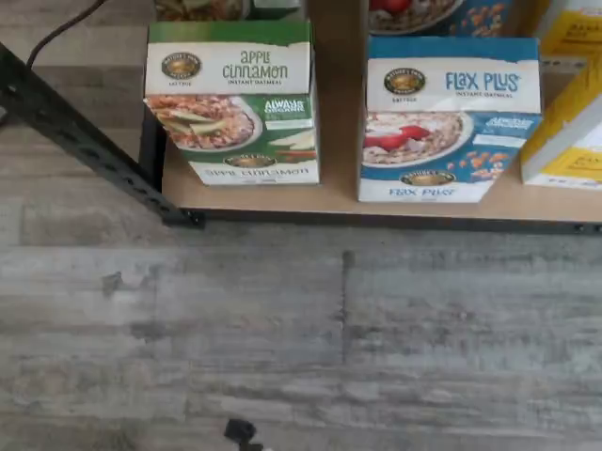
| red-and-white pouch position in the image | Not in the image. |
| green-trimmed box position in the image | column 231, row 103 |
